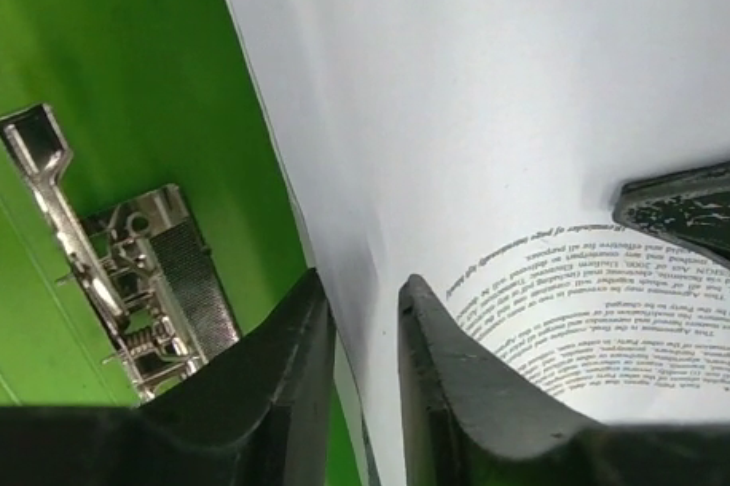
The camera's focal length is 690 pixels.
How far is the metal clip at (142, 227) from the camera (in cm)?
15.5
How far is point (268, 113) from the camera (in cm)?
16.3
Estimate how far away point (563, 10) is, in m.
0.167
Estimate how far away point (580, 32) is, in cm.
17.2
